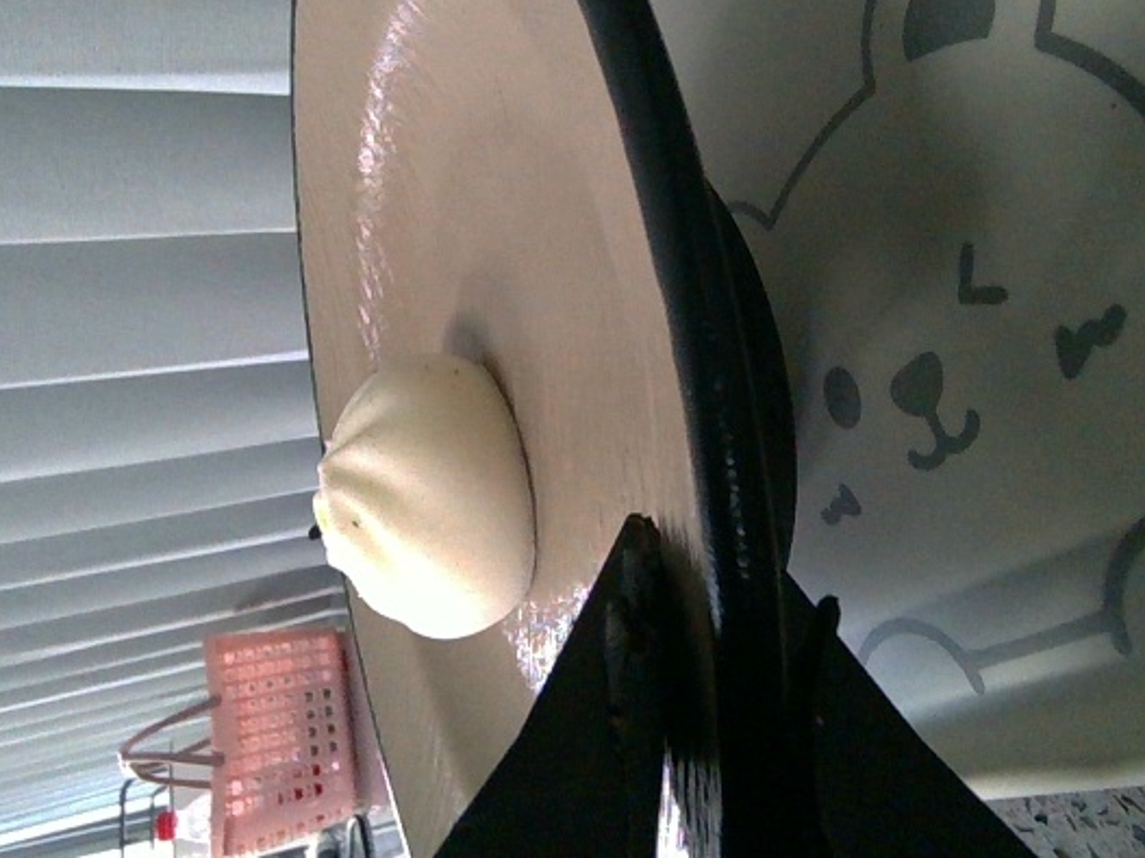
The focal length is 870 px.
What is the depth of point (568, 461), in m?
0.144
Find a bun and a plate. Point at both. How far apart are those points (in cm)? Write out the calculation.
Bun: at (429, 498), depth ≈ 15.6 cm
Plate: at (437, 207), depth ≈ 18.6 cm
Offset in the image plane ≈ 5.7 cm
Depth offset = 18.6 - 15.6 = 3.0 cm
Straight-line distance = √(offset in the image plane² + depth offset²) = √(5.7² + 3.0²) = 6.4 cm
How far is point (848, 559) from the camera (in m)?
0.148
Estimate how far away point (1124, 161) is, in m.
0.095
